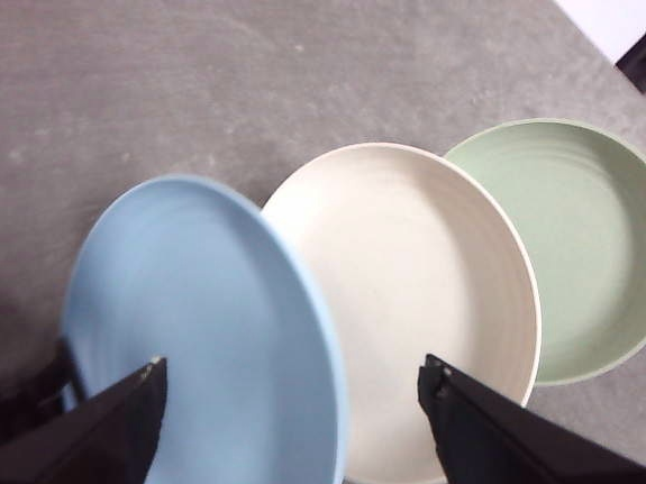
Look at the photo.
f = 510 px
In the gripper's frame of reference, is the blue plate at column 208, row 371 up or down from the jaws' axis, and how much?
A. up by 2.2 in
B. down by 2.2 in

B

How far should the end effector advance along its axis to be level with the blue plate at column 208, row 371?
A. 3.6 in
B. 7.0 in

A

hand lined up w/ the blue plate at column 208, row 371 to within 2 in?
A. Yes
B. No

B

